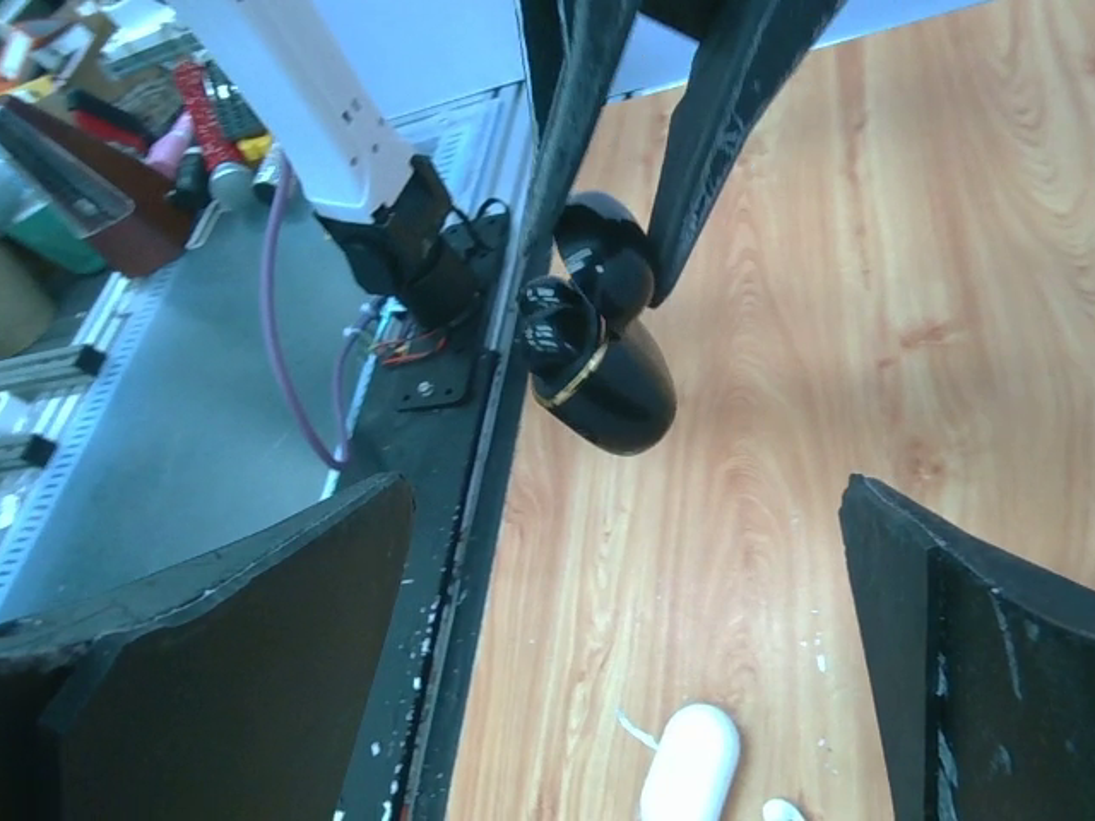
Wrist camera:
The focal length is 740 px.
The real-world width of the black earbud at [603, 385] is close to 0.025 m.
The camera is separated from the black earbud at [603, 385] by 0.151 m.
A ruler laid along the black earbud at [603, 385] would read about 0.053 m.
